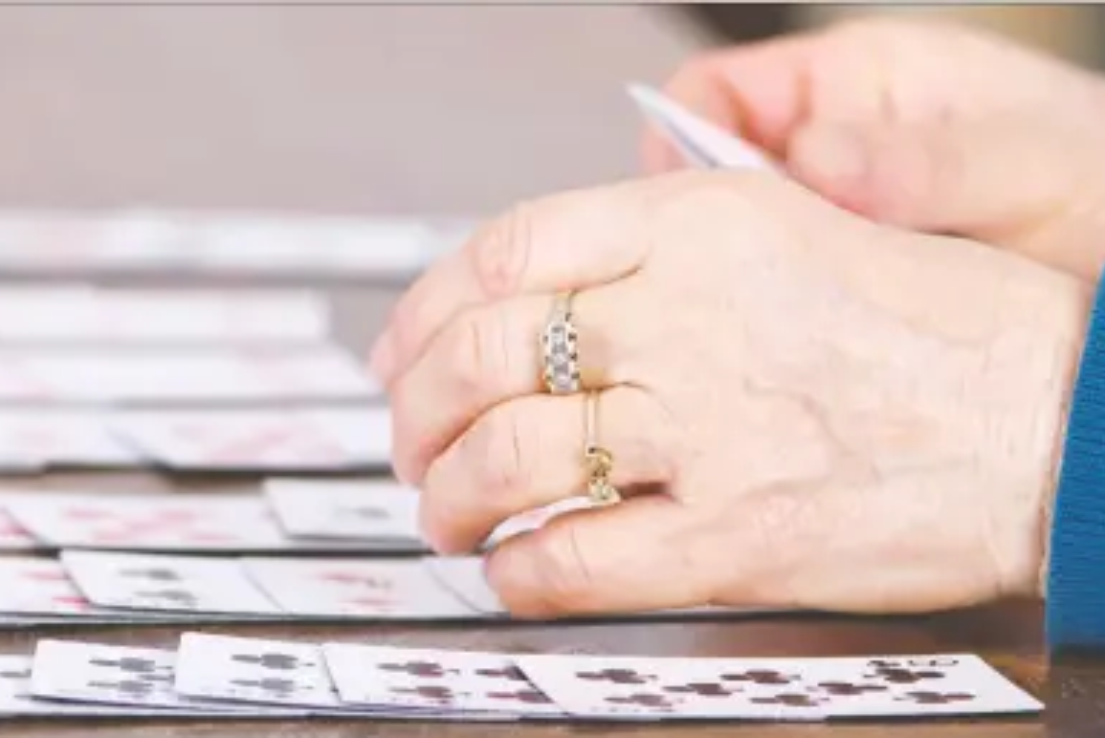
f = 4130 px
Operator: From the playing card at <776, 684>, how far is the gold ring with diamonds at <595, 458>? In millimeters, please. No need to be exact.
Robot: roughly 77 millimetres
Operator: From the image, estimate how long the playing card at <776, 684> really is. In millimeters, please. No need to be exact.
Robot: roughly 95 millimetres
Operator: I want to know how far the gold ring with diamonds at <595, 458> is from the camera. In millimeters, please. No need to be exact.
Robot: roughly 804 millimetres
